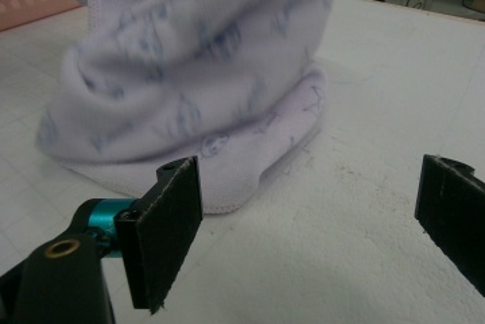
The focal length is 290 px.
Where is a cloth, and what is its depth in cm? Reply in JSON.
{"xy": [144, 92], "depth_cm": 17.2}
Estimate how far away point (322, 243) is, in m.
0.146
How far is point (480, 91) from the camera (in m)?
0.237
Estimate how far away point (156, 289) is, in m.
0.070
